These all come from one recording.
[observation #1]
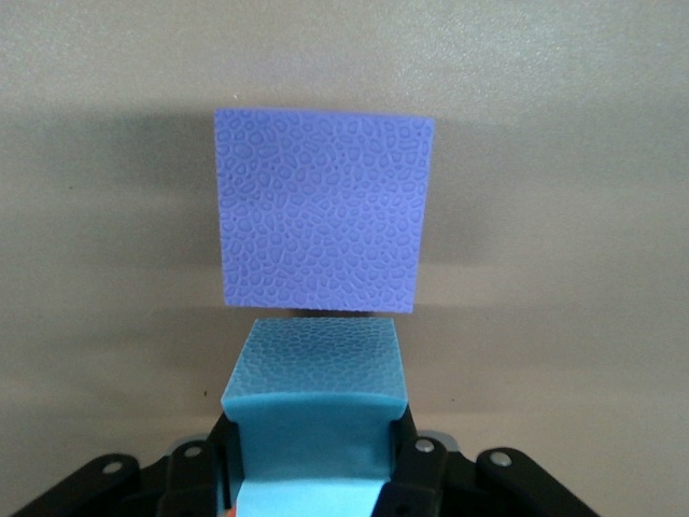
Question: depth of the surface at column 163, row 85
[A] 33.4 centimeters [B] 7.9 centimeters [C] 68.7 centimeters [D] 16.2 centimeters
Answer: [D]

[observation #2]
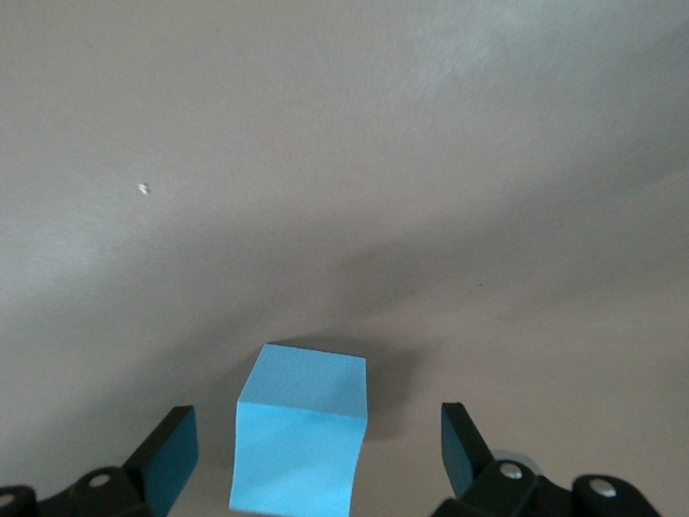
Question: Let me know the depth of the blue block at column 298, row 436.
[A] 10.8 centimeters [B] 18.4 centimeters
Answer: [B]

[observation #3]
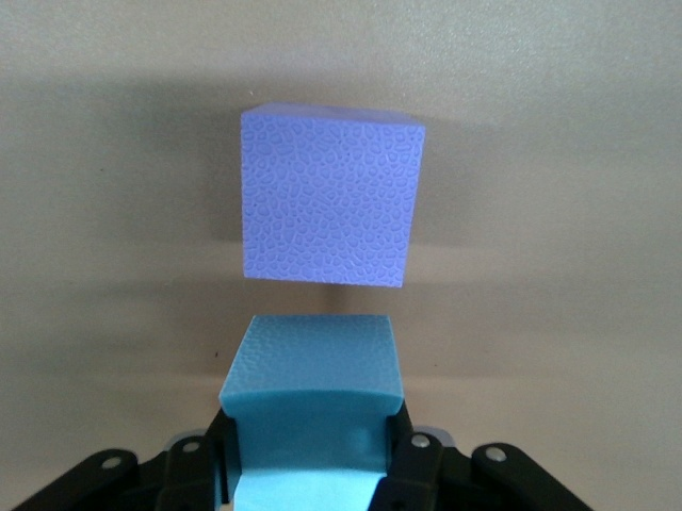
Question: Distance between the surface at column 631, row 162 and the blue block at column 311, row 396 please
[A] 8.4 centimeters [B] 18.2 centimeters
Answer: [B]

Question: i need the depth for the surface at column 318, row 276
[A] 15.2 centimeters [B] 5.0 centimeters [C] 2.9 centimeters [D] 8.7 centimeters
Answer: [A]

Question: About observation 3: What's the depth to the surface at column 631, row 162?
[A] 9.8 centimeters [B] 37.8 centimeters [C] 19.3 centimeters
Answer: [C]

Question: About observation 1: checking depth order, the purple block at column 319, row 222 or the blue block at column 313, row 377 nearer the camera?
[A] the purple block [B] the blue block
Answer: [A]

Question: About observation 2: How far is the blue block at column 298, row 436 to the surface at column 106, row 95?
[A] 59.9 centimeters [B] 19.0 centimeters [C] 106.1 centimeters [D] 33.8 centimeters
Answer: [B]

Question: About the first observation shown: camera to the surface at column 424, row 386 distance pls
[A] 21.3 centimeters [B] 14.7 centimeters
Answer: [A]

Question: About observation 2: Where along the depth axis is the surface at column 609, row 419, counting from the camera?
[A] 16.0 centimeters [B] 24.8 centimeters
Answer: [B]

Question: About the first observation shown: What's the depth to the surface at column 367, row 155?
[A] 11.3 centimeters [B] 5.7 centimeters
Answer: [A]

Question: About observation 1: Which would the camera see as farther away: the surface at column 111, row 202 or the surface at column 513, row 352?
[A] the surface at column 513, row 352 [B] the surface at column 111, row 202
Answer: [A]

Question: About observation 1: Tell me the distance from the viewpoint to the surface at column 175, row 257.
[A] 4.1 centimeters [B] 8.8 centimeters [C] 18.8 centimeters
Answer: [C]

